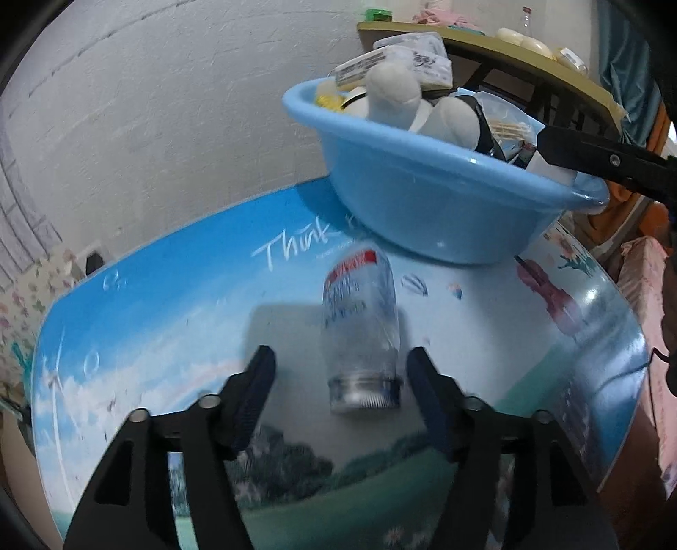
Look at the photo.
[request] Which is the closer of the two, the point at (273,240) or the point at (455,235)?
[reply] the point at (455,235)
[request] Which is the closer of the two, the point at (437,482) or the point at (338,108)?
[reply] the point at (437,482)
[request] Which is the closer of the two, the point at (436,352) or the point at (298,492)?
[reply] the point at (298,492)
[request] Between the point at (298,492) and the point at (282,332), what's the distance?
[reply] 8.7 cm
